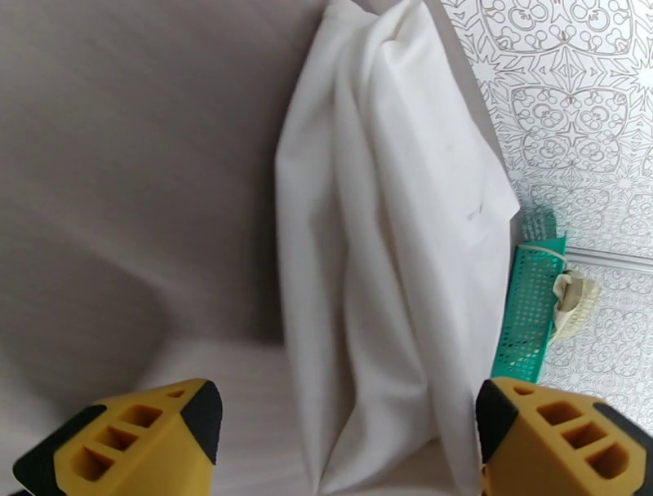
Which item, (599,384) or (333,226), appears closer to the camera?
(333,226)

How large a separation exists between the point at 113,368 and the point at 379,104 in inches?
4.76

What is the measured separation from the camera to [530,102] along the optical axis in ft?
1.09

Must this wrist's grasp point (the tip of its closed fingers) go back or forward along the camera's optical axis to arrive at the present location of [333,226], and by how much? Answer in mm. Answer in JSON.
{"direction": "forward", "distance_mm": 24}

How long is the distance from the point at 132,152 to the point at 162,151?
0.034 ft

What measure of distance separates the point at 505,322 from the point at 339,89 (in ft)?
1.95

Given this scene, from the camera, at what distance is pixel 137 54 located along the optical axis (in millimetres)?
76

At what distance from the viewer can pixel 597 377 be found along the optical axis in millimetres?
594

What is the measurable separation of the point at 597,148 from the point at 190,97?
18.84 inches

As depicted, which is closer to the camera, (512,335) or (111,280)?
(111,280)

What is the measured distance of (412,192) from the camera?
0.333 ft

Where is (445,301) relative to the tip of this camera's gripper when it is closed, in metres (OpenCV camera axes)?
(0.029, -0.031, 0.006)

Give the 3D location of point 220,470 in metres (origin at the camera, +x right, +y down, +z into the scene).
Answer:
(-0.051, 0.101, 0.118)

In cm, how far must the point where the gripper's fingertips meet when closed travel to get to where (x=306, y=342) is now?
2.7

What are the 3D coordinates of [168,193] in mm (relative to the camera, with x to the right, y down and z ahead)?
(-51, -15, 95)

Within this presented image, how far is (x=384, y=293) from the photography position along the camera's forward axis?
10.1 cm

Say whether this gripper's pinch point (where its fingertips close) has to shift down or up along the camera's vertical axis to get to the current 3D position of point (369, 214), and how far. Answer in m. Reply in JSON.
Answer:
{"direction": "up", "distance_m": 0.057}

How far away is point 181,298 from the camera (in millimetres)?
103

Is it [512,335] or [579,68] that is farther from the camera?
[512,335]

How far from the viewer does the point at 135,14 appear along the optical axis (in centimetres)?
7.1

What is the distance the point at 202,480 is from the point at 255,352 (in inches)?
2.50

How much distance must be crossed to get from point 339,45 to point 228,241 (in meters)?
0.09

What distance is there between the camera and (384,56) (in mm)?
114

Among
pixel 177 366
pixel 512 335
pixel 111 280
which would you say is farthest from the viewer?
pixel 512 335

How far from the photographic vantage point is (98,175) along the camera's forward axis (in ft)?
0.25

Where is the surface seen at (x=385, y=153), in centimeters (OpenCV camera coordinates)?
(1.5, -2.7, 10.3)

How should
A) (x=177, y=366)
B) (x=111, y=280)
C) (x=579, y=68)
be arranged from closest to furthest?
1. (x=111, y=280)
2. (x=177, y=366)
3. (x=579, y=68)
